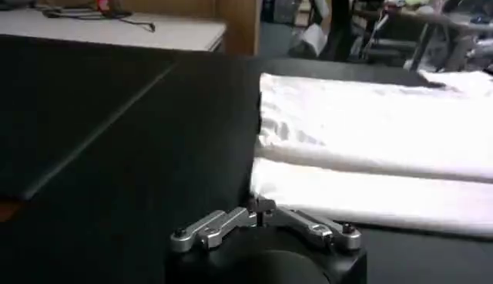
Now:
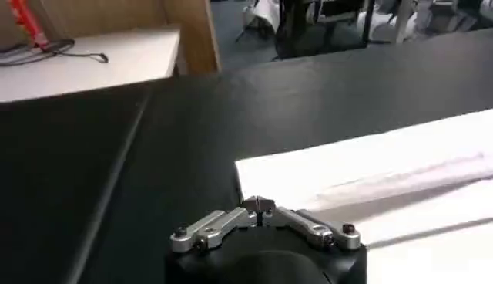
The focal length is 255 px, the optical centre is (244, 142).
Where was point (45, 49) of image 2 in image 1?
[105, 13]
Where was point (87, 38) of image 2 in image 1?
[143, 14]
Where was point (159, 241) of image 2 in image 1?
[149, 160]
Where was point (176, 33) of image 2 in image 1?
[222, 25]
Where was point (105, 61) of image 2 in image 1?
[152, 30]
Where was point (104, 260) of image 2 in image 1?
[93, 160]
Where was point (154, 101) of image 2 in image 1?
[185, 63]
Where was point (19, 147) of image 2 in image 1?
[54, 69]
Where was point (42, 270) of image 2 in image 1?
[37, 153]
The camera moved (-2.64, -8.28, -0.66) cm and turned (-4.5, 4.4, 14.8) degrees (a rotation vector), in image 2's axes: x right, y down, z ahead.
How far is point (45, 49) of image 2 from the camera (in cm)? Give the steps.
In image 1: (105, 13)
Lens distortion: small
With the camera's turn undone = (105, 13) rotated by (4.5, -4.4, -14.8) degrees = (38, 26)
Disparity in y = 26 − 49 = -23 px
Pixels from centre = 26 − 142 = -116 px
Depth = (focal length × move down − pixels from centre × move ahead) ÷ disparity = (255 × (-8.28) − (-116) × (-0.66)) ÷ (-23) = (-2111.4 − 76.56) ÷ (-23) = -2187.96 ÷ (-23) = 95.1 cm
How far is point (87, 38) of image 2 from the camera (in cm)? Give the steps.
In image 1: (143, 14)
Lens distortion: small
With the camera's turn undone = (143, 14) rotated by (4.5, -4.4, -14.8) degrees = (80, 18)
Disparity in y = 18 − 38 = -20 px
Pixels from centre = 18 − 142 = -124 px
Depth = (focal length × move down − pixels from centre × move ahead) ÷ disparity = (255 × (-8.28) − (-124) × (-0.66)) ÷ (-20) = (-2111.4 − 81.84) ÷ (-20) = -2193.24 ÷ (-20) = 109.7 cm
